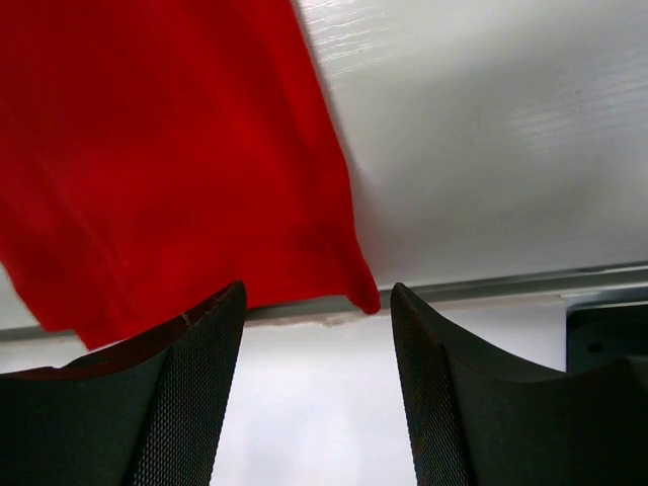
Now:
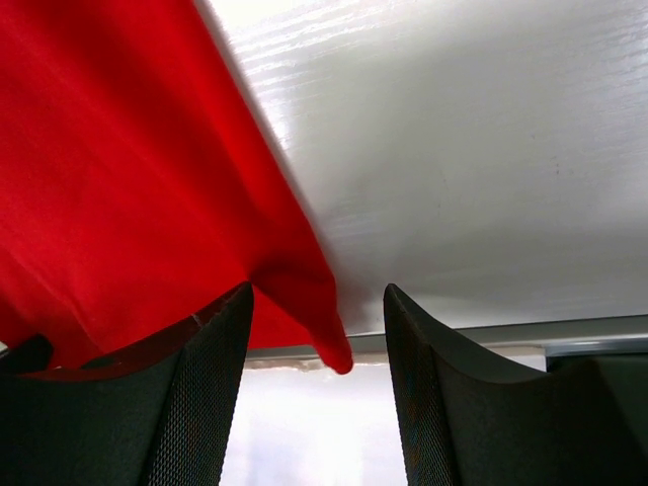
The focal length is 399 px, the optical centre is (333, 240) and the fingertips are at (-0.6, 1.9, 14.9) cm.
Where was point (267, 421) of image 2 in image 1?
[281, 385]
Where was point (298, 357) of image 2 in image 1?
[322, 315]
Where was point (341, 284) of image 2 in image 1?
[373, 234]
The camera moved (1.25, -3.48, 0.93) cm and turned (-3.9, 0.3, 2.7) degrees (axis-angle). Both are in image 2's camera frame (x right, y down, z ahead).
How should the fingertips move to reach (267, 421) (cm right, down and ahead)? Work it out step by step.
Match in image 1: (281, 385)
Lens distortion: small
Without the rotation = (281, 385) rotated by (3.9, -0.3, -2.7) degrees = (286, 357)
Parallax in y = 357 − 421 = -64 px
Pixels from centre = 357 − 240 = 117 px
Depth = (focal length × move down − pixels from centre × move ahead) / parallax = (399 × (-3.48) − 117 × 0.93) / (-64) = (-1388.52 − 108.81) / (-64) = -1497.33 / (-64) = 23.4 cm
Right of the camera ≈ -3.9 cm
Down from the camera ≈ 10.8 cm
From the fingertips = (right, down, depth) − fingertips = (-3.9, 10.8, 23.4) − (-0.6, 1.9, 14.9) = (-3.3, 8.9, 8.5) cm
Would the fingertips close on that exact spot? no
